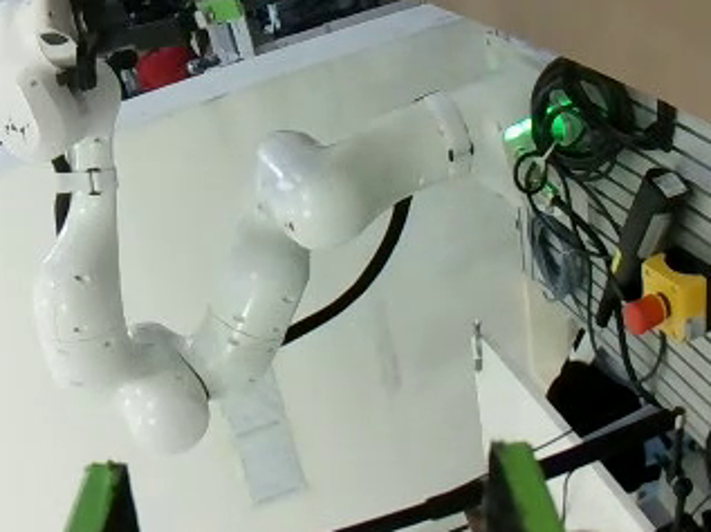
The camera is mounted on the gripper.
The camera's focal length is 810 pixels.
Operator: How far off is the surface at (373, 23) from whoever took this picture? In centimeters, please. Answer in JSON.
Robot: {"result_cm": 209.4}
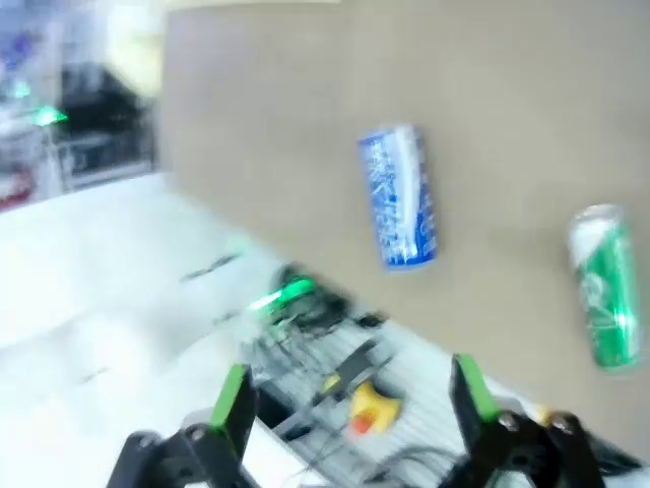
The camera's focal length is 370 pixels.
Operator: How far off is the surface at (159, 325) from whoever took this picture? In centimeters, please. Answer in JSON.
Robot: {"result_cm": 56.3}
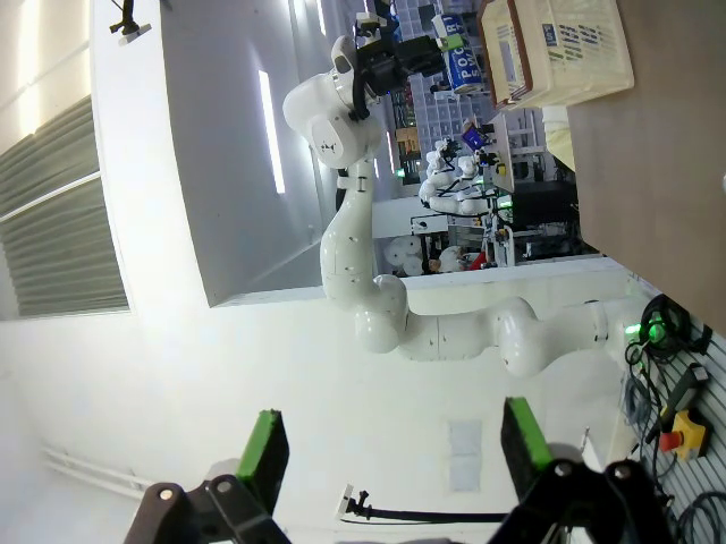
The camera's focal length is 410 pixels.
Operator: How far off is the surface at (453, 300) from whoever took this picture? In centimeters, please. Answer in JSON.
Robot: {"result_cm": 189.4}
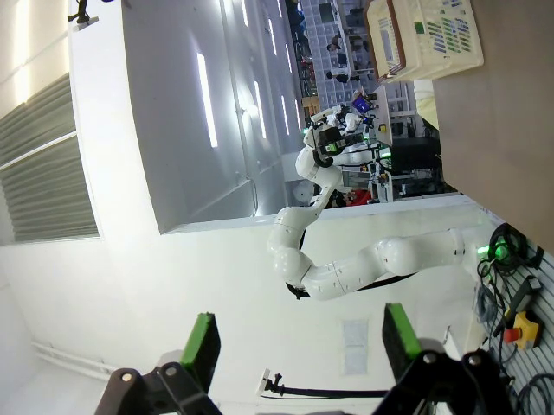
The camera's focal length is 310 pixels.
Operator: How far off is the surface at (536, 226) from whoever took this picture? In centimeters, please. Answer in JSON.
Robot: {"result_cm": 42.8}
